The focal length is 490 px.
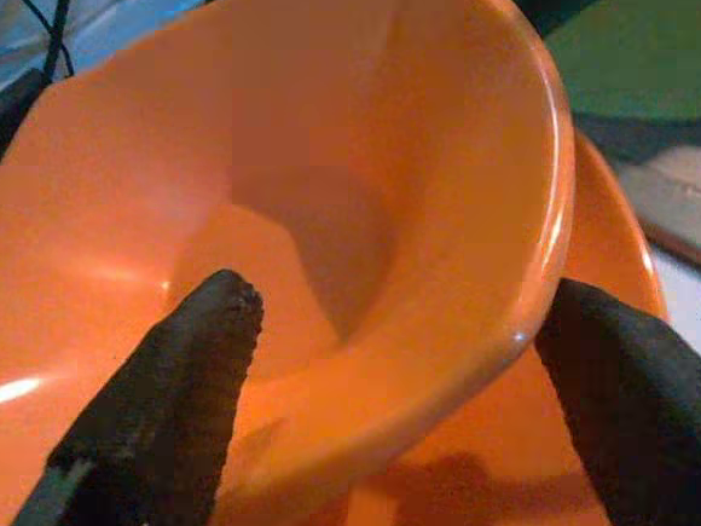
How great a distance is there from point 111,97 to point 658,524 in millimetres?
204

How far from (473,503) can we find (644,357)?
62 mm

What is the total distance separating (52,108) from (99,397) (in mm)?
160

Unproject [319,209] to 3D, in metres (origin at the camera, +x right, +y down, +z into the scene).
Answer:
(-0.012, -0.020, 0.186)

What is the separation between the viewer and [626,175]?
0.168 metres

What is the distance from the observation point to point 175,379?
0.215 feet

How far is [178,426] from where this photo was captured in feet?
0.209

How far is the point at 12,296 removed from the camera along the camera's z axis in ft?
0.577

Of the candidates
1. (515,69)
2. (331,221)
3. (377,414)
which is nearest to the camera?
(377,414)

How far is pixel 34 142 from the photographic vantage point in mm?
182

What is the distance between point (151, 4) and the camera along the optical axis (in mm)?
403

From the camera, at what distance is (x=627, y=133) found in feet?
0.594

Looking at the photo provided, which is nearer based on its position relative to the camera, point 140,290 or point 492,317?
point 492,317

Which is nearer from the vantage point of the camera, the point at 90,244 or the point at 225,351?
the point at 225,351

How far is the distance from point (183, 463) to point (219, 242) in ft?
0.469

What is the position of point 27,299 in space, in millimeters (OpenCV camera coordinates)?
(-118, 13, 178)

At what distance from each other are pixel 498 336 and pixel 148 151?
166 mm

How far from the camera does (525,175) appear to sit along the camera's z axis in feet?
0.296

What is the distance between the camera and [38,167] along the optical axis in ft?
0.603

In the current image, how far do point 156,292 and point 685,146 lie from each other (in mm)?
205

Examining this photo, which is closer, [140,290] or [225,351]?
[225,351]

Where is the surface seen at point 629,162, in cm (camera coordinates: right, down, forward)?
(9.9, -3.6, 17.2)

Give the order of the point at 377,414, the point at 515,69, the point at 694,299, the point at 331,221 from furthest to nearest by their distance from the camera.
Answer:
1. the point at 331,221
2. the point at 694,299
3. the point at 515,69
4. the point at 377,414
